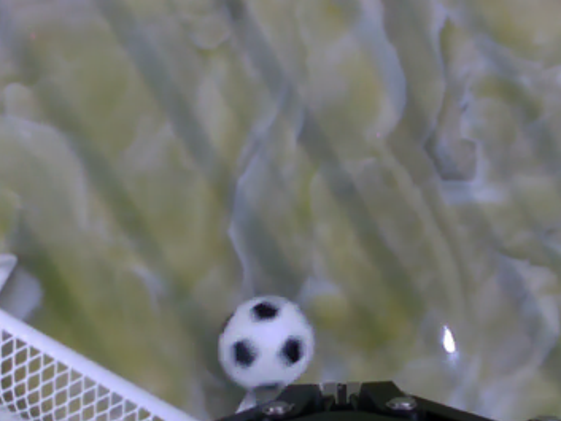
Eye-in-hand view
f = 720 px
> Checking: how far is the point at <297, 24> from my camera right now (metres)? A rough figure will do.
0.28
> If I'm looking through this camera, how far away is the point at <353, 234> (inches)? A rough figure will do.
12
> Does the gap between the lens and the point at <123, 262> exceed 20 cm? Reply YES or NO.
YES
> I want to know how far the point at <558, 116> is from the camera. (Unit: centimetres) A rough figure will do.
28
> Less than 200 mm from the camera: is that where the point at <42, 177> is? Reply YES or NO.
NO
